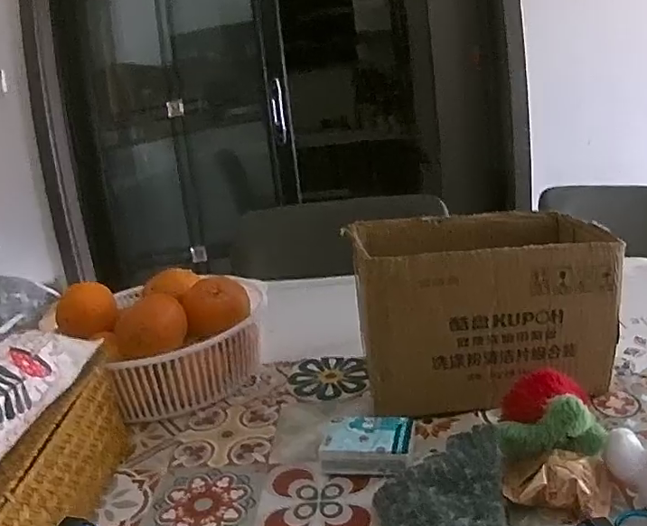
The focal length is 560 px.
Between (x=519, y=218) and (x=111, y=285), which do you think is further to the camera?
(x=111, y=285)

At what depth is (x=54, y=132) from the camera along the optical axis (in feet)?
5.558

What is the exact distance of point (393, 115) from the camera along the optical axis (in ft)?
6.129

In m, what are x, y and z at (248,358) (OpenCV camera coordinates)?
(-0.079, 0.100, 0.580)

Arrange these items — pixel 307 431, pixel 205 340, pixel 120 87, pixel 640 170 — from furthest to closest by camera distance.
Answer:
1. pixel 120 87
2. pixel 640 170
3. pixel 205 340
4. pixel 307 431

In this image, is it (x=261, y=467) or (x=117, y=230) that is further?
(x=117, y=230)

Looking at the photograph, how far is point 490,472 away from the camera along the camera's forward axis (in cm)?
35.2

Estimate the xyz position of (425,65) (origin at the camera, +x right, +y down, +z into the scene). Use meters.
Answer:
(0.336, -0.681, 1.791)

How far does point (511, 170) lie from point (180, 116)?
1073mm

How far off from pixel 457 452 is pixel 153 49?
1.709 metres

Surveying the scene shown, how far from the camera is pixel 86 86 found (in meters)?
1.736

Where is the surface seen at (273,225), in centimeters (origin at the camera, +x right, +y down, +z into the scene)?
(-8.4, -6.4, 93.5)

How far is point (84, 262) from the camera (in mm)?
1845

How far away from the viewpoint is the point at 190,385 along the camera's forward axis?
523mm

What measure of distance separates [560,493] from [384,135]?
1.673 metres

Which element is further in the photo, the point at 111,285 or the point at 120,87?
the point at 111,285

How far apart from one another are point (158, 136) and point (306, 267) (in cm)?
109.9

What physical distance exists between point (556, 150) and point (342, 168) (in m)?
0.726

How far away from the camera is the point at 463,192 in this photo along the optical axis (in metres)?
1.897

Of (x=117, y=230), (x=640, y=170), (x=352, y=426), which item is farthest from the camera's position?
(x=117, y=230)

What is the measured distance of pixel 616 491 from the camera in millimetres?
348

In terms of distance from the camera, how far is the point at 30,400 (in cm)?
34.8

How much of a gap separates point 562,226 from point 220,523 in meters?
0.452
